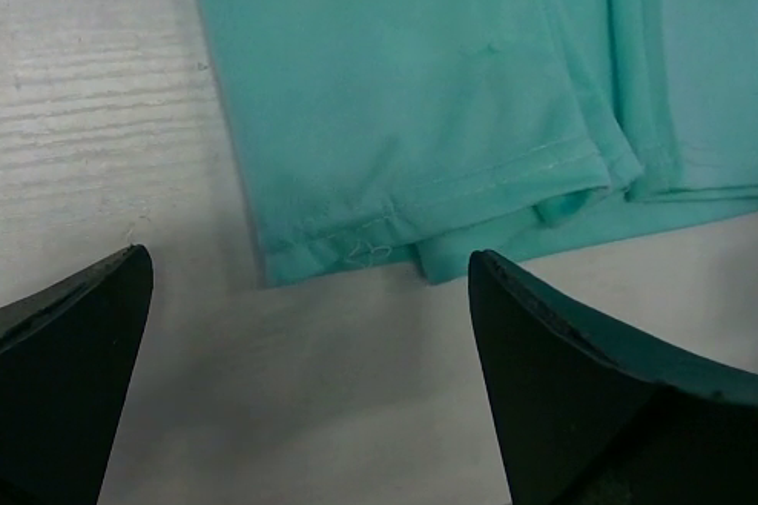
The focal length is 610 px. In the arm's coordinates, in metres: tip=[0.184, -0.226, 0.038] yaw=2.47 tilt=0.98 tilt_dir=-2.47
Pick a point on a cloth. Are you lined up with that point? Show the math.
Cloth: at (451, 72)
Spot straight below the gripper: (299, 257)
Offset right in the picture: about 0.045 m
Offset up in the picture: about 0.052 m
Picture right, in the arm's axes = (cos(yaw), sin(yaw)) = (cos(2.47), sin(2.47)) = (-0.783, 0.622)
Picture up, in the arm's axes = (-sin(yaw), cos(yaw)) = (-0.622, -0.783)
Move = offset right * picture right + offset up * picture up = 0.045 * (-0.783, 0.622) + 0.052 * (-0.622, -0.783) = (-0.068, -0.013) m
Target = tip + move = (0.184, -0.226) + (-0.068, -0.013) = (0.116, -0.239) m
Length of the move = sqrt((-0.068)^2 + (-0.013)^2) = 0.069 m
Lined up (within 0.02 m)? 0.069 >= 0.02, so no
